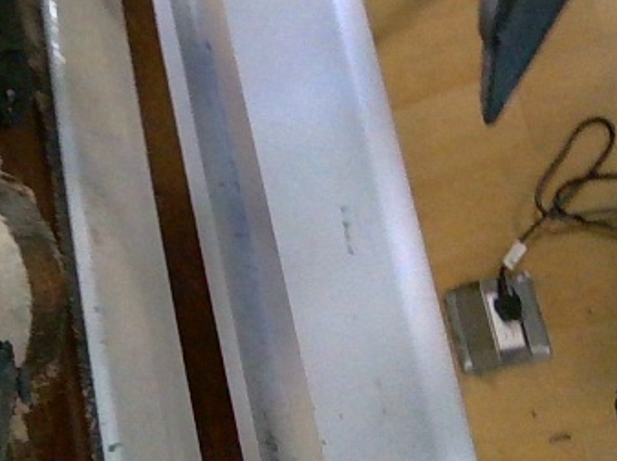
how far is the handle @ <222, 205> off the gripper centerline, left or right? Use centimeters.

left 1.4

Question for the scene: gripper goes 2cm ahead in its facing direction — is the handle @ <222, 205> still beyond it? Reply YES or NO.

YES

